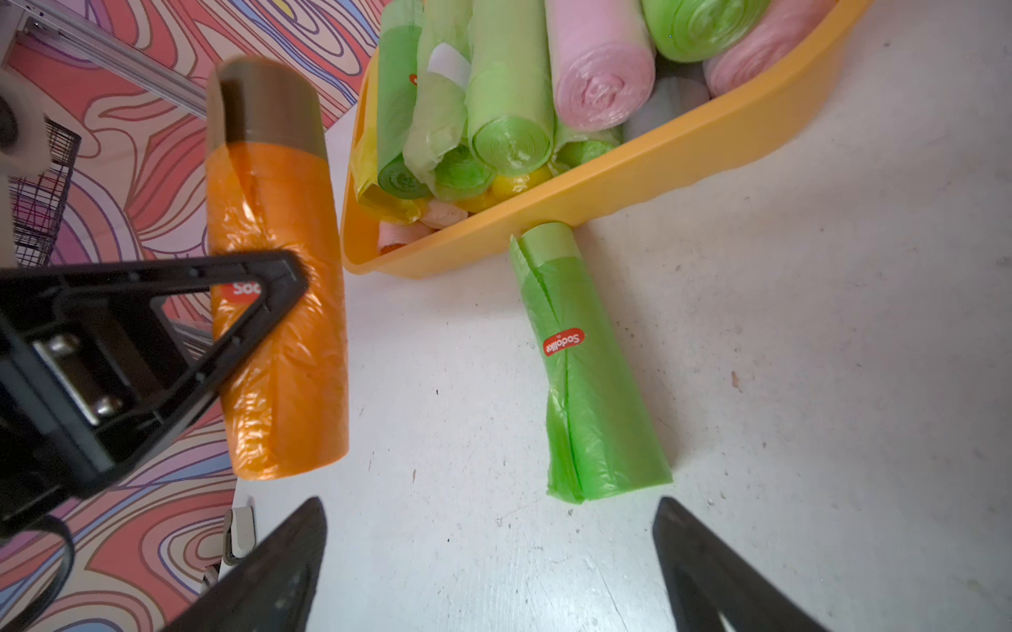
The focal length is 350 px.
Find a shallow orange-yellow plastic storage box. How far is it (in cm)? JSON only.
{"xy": [732, 130], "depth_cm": 14.6}
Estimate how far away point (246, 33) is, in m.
0.529
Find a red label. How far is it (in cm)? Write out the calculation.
Pixel: (571, 336)
Opposite edges: (543, 349), (584, 332)
Size in pixels = sqrt((584 - 543)^2 + (349 - 332)^2) = 44 px
Real size ≈ 2.4 cm
Depth = focal length * real size / size in pixels = 350 * 2.4 / 44 = 19.1 cm
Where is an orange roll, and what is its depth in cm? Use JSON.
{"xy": [269, 174], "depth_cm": 13.8}
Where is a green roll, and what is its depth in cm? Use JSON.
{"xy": [609, 459], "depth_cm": 16.6}
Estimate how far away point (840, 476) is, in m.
0.144
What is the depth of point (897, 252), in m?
0.147
